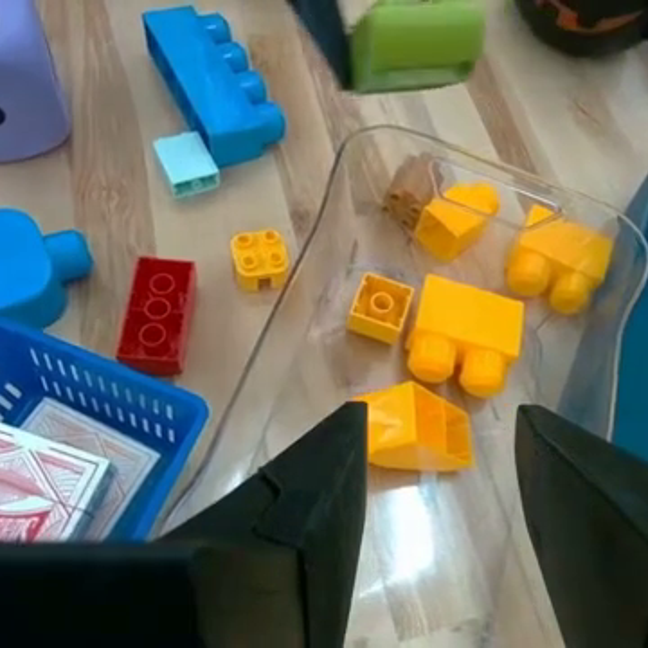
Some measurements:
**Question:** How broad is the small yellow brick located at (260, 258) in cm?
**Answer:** The span of the small yellow brick located at (260, 258) from edge to edge is 3.3 cm.

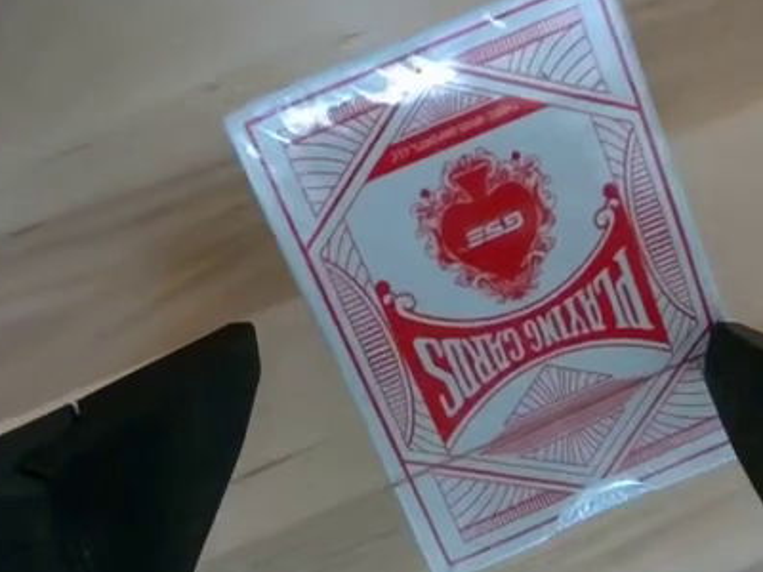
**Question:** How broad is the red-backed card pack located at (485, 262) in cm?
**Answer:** The span of the red-backed card pack located at (485, 262) from edge to edge is 7.4 cm.

